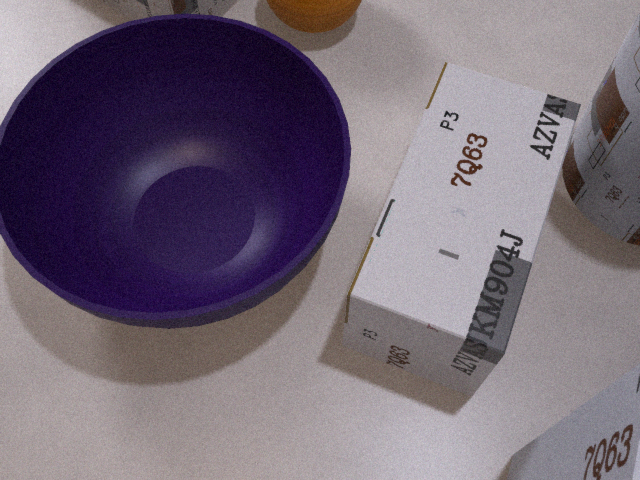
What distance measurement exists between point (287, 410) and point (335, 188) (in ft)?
0.35

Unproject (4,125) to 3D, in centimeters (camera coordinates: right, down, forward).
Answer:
(-14.5, -5.3, 32.9)

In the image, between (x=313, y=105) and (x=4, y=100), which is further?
(x=4, y=100)

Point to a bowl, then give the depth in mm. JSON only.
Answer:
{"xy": [172, 170], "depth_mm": 395}

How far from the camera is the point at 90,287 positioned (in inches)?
13.33

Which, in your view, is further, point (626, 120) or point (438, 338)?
point (626, 120)

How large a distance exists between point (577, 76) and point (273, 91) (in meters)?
0.19

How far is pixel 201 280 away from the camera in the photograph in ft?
1.20

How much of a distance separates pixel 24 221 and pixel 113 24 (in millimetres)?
171

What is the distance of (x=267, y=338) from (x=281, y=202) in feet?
0.24

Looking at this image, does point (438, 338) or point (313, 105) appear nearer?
point (438, 338)

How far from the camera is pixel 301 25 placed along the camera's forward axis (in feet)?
1.38

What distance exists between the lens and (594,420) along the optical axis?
22.3 centimetres

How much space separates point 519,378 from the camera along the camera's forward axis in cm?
34.8

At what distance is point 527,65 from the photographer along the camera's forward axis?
0.43 metres

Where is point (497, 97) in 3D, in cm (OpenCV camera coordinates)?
(8.3, -6.7, 33.6)

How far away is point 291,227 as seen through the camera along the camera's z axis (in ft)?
1.21

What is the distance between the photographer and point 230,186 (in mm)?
391
